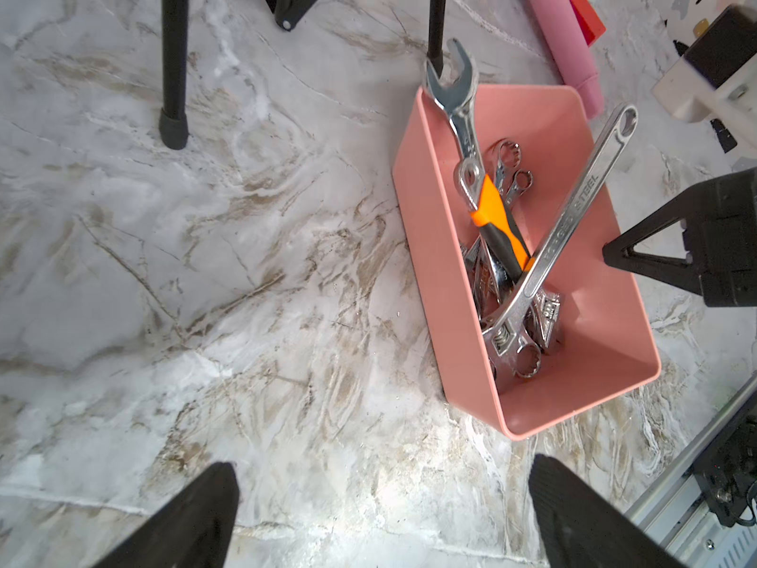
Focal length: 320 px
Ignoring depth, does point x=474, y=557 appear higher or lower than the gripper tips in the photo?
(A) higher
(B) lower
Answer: B
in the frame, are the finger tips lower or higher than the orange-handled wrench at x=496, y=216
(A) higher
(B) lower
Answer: B
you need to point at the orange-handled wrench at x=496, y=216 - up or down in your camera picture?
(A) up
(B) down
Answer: A
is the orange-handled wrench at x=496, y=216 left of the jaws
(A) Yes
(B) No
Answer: B
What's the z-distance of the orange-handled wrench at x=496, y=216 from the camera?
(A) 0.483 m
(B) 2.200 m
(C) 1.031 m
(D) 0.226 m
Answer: D
